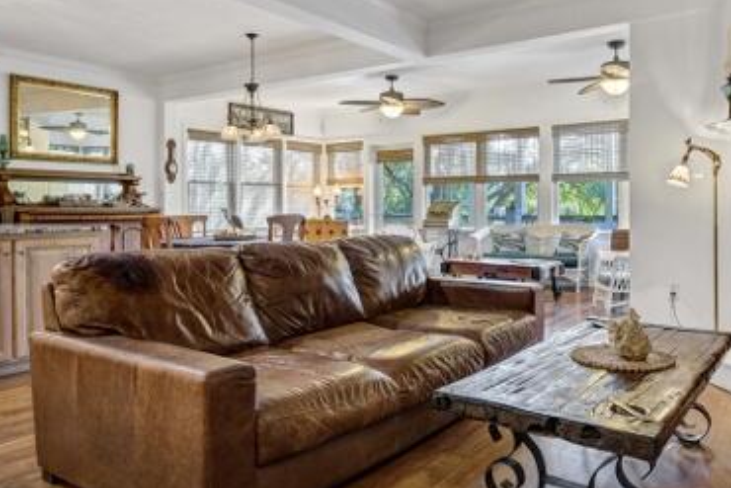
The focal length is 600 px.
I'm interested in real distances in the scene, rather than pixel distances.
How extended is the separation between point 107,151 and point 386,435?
5948 mm

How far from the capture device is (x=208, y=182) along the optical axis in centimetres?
880

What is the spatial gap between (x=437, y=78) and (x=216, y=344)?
5.66m

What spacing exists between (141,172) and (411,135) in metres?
3.93

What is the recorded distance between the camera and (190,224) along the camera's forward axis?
719cm

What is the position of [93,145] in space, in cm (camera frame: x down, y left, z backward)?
(-113, 305, -715)

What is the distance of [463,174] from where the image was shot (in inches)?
348

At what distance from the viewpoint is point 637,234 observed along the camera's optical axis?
166 inches

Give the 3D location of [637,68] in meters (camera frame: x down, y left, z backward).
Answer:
(-1.27, -1.97, -4.12)

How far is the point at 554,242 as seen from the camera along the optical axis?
25.7 feet

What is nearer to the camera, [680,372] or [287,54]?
[680,372]

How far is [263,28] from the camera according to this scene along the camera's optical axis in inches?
220

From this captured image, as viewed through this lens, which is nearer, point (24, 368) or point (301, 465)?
point (301, 465)

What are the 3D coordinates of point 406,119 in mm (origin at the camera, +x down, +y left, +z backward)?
(-1963, -665, -9359)

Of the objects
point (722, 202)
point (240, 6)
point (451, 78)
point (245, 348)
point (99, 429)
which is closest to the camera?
point (99, 429)

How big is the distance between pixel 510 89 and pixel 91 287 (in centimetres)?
686

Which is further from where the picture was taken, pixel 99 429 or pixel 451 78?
pixel 451 78

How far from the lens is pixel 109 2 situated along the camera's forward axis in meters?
5.01

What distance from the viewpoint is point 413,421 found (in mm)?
2673

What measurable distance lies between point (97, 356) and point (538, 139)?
22.7 ft

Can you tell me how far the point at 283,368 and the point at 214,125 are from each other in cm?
687

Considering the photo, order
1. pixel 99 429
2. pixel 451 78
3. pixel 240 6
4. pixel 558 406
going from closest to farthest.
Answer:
pixel 558 406
pixel 99 429
pixel 240 6
pixel 451 78

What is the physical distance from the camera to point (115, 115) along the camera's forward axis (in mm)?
7337
